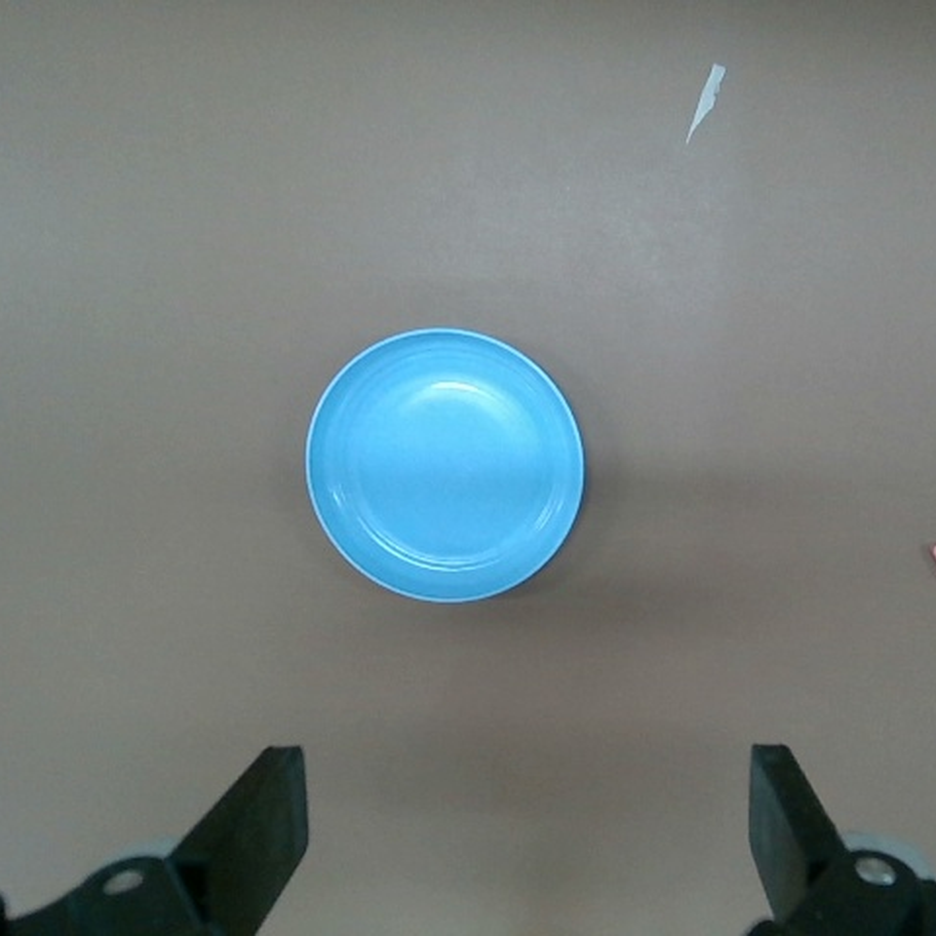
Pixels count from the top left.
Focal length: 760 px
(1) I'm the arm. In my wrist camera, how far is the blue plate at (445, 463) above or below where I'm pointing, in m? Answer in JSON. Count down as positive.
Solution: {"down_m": -0.038}
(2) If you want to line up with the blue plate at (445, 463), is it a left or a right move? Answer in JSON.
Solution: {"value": "left"}
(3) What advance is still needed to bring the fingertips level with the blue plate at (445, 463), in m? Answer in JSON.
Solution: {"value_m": 0.393}
